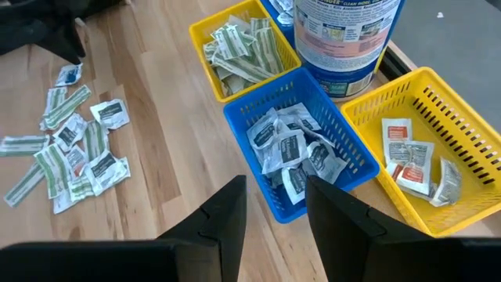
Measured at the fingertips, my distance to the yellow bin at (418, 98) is eleven inches.
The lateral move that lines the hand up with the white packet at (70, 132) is twelve inches to the left.
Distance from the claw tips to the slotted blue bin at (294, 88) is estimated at nine inches.
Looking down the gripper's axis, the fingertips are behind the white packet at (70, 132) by eleven inches.
